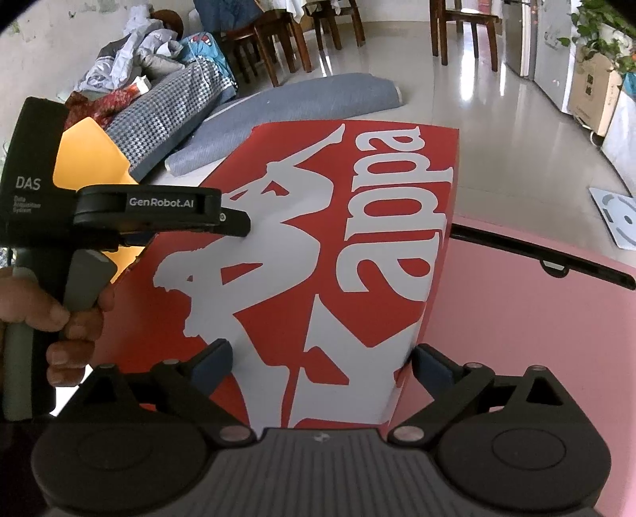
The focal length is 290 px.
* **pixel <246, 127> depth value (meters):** 1.033
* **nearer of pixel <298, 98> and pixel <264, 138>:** pixel <264, 138>
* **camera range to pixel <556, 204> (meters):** 0.637
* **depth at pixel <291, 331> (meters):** 0.146
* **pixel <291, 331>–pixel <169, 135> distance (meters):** 1.336
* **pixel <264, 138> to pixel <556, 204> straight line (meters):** 0.828
